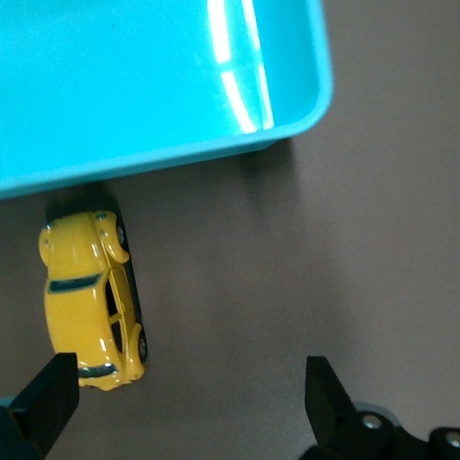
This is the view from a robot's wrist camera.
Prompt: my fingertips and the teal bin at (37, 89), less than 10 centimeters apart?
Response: no

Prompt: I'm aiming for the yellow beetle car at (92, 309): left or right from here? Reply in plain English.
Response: Hmm, left.

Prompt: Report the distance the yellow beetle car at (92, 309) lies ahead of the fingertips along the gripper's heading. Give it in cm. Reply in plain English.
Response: Roughly 4.3 centimeters ahead of the tips.

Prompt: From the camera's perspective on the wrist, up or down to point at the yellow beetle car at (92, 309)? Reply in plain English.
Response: The answer is up.

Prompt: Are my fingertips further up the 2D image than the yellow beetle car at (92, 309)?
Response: No.

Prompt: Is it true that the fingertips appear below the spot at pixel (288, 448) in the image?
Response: No.

